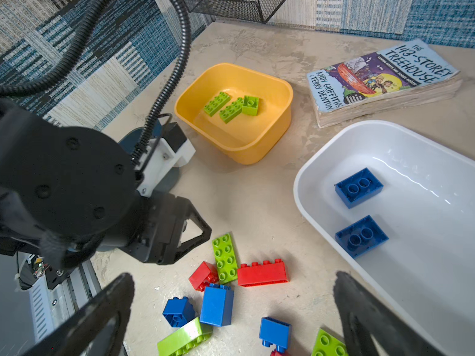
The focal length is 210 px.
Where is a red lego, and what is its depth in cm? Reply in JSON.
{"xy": [269, 273], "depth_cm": 26.8}
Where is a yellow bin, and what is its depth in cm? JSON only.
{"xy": [242, 133], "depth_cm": 44.6}
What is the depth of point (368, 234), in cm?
27.1
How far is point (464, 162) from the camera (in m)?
0.221
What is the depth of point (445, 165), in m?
0.240
